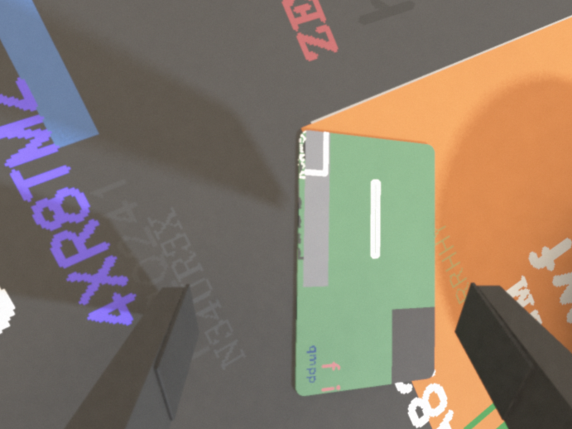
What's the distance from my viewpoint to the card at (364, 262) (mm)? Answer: Approximately 117 mm.
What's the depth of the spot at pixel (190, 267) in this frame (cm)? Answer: Estimated at 10.0 cm.
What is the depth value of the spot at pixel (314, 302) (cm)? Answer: Somewhere near 11.1 cm.
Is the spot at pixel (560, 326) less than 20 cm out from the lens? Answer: Yes.
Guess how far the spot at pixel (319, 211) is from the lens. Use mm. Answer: Its depth is about 112 mm.
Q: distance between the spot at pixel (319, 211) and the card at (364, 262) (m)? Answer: Straight line: 0.024 m.
